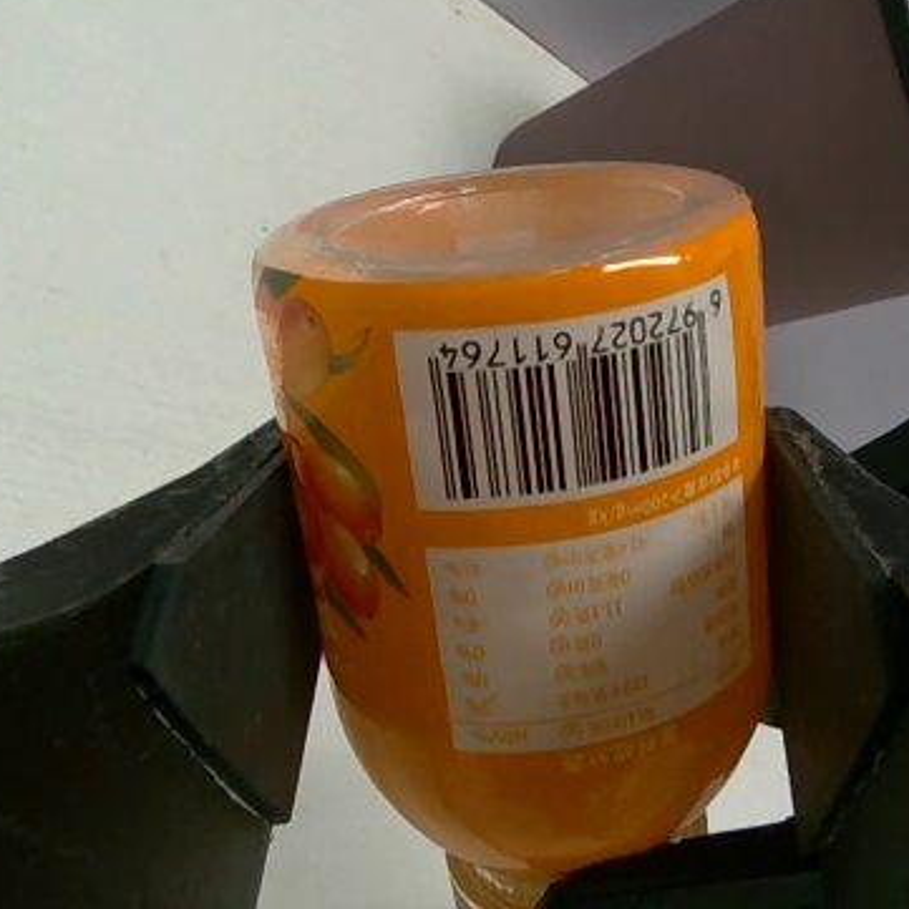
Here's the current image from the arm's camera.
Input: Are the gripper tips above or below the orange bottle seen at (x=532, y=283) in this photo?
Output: below
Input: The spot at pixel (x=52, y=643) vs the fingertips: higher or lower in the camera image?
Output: lower
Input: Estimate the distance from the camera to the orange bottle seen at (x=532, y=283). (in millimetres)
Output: 96 millimetres
